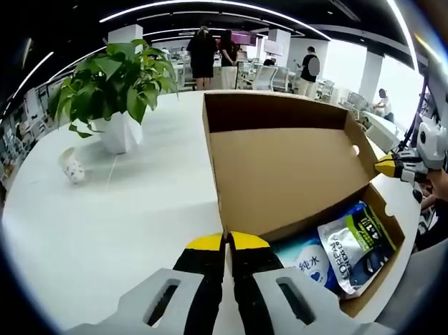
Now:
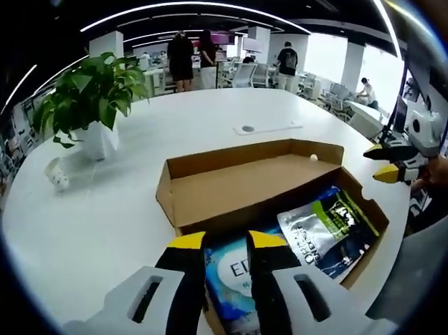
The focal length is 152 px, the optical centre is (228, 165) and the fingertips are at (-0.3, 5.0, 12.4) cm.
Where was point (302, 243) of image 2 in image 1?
[337, 254]
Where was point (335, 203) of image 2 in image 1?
[362, 218]
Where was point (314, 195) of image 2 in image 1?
[346, 209]
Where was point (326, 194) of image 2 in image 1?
[355, 208]
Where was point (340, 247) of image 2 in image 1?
[366, 259]
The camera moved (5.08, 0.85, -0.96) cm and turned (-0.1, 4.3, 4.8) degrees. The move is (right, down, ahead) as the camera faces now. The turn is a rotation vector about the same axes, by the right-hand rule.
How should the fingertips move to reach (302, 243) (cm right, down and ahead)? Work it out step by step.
Same point in image 1: (337, 254)
Lens distortion: too large to triangulate
Estimated depth ~ 15.5 cm
Right of the camera ~ 9.3 cm
Down from the camera ~ 9.7 cm
From the fingertips = (right, down, depth) - fingertips = (9.3, 9.7, 15.5) - (-0.3, 5.0, 12.4) = (9.6, 4.7, 3.1) cm
Between the fingers? no
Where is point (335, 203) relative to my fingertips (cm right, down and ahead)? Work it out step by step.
Same point in image 1: (362, 218)
Lens distortion: too large to triangulate
Estimated depth ~ 20.1 cm
Right of the camera ~ 17.8 cm
Down from the camera ~ 6.3 cm
From the fingertips = (right, down, depth) - fingertips = (17.8, 6.3, 20.1) - (-0.3, 5.0, 12.4) = (18.1, 1.3, 7.7) cm
Between the fingers? no
